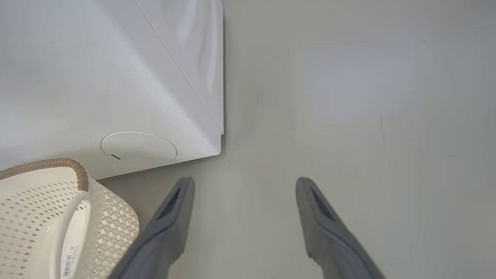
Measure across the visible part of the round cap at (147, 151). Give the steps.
Real size ≈ 10.5 cm
Endpoints: (104, 138), (173, 159)
Size in pixels = √((173 - 104)² + (159 - 138)²) = 72 px
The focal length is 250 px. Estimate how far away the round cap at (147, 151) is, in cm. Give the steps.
Distance from the camera = focal length × real size / size in pixels = 250 × 10.5 / 72 = 36.5 cm
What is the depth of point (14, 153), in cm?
36.9
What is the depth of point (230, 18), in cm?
58.9
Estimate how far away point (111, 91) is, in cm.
26.8
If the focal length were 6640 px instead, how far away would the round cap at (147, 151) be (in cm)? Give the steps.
Distance from the camera = focal length × real size / size in pixels = 6640 × 10.5 / 72 = 968.3 cm
